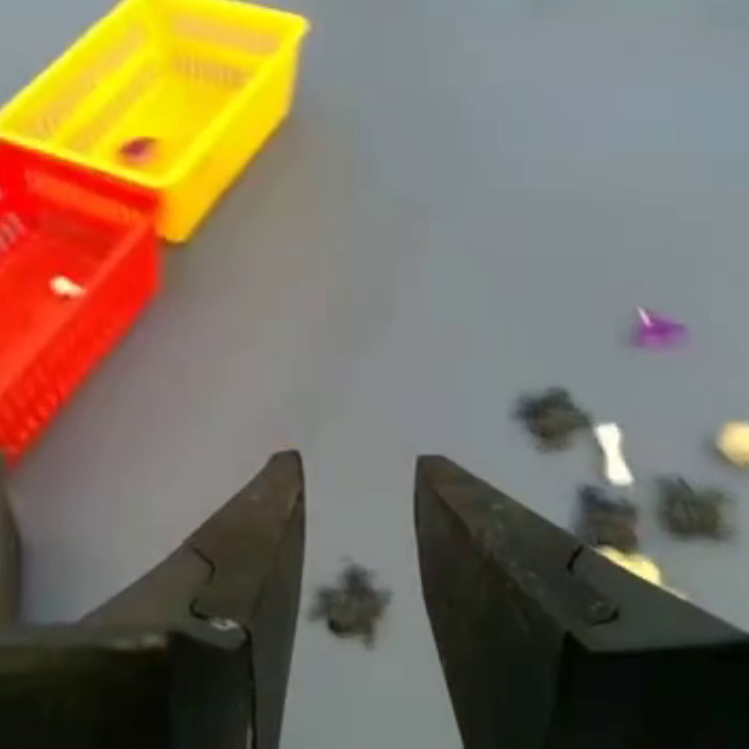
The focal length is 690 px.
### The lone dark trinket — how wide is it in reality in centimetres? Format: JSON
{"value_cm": 2.7}

